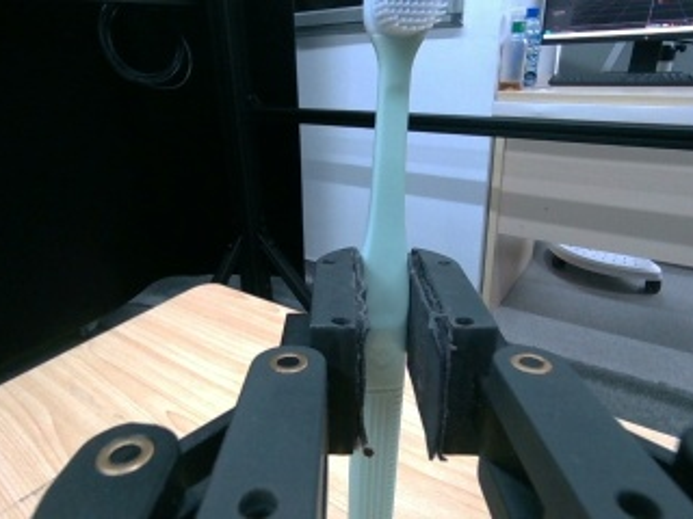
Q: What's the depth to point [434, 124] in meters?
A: 1.11 m
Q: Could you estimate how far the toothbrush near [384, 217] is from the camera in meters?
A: 0.10 m
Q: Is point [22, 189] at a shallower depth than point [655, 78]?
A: yes
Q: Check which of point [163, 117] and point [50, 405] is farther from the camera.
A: point [163, 117]
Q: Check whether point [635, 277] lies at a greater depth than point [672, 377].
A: yes
